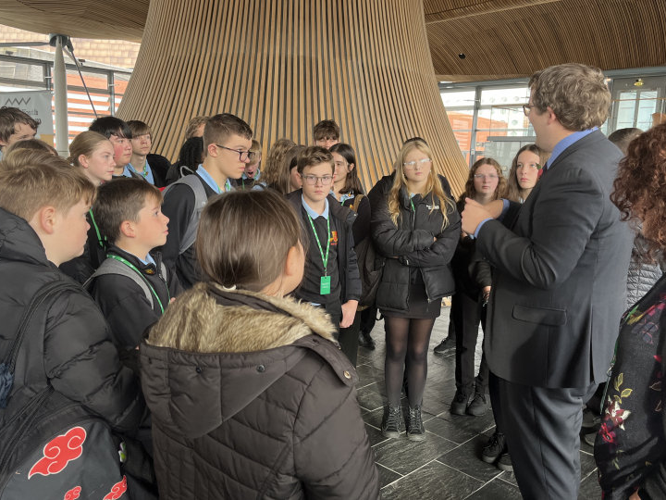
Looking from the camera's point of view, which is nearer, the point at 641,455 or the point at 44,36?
the point at 641,455

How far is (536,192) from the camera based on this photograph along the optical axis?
6.64 ft

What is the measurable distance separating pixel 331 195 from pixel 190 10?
14.0 feet

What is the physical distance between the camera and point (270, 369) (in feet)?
3.38

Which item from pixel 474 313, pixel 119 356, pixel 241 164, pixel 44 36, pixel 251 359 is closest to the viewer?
pixel 251 359

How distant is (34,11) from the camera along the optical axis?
1091 centimetres

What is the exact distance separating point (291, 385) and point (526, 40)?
12176 millimetres

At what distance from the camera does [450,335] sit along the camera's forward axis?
470cm

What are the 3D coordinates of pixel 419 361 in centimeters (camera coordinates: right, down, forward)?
(51, 66, 317)

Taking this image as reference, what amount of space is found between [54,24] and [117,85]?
3.92 m

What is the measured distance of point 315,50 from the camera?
6.19m

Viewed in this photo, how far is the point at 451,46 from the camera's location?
1295 centimetres

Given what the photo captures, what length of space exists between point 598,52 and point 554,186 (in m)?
10.6

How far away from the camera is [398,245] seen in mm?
3017

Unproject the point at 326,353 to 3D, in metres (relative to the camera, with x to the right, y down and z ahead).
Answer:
(-0.01, 0.21, 1.08)

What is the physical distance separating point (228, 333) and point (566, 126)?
1.54 metres

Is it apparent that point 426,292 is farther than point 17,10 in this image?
No

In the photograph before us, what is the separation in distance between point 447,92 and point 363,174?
9.93 m

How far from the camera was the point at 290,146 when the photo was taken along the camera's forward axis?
4149 millimetres

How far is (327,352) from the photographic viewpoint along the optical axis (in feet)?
3.55

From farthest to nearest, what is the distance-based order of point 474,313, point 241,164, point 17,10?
point 17,10, point 474,313, point 241,164

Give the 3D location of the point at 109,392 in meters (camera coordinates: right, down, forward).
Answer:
(-0.60, 0.38, 1.42)

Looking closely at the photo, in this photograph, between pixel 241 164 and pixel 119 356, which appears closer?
pixel 119 356
